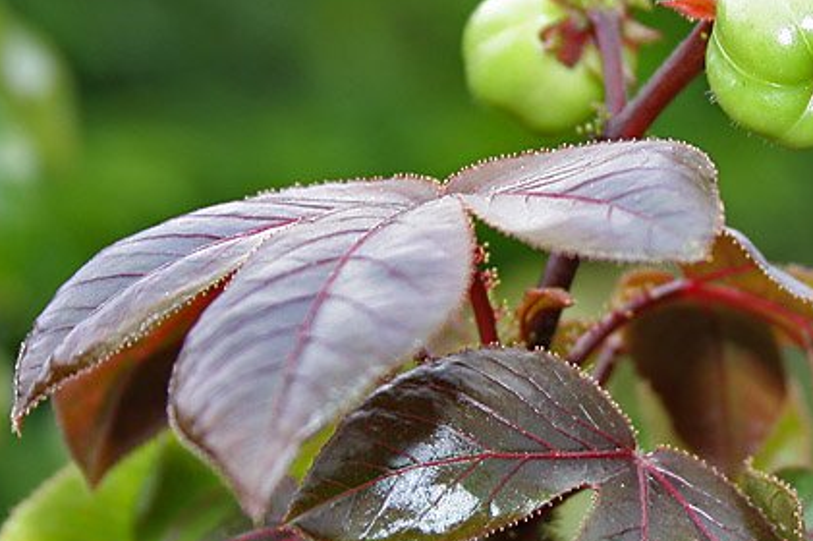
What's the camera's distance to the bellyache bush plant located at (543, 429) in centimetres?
16.9
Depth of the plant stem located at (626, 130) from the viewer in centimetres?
18.3
